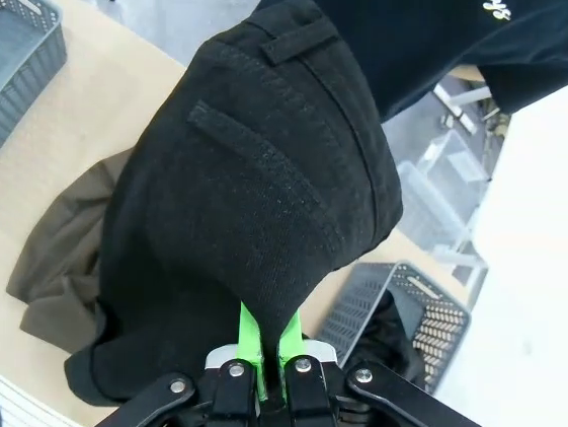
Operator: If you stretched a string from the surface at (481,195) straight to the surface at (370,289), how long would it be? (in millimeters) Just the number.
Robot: 1805
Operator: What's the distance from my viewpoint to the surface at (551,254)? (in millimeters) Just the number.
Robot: 927
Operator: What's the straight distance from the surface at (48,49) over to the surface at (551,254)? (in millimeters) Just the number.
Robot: 1319
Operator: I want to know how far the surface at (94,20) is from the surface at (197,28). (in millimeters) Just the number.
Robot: 1049
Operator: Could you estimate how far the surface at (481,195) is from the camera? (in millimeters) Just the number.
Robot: 2006
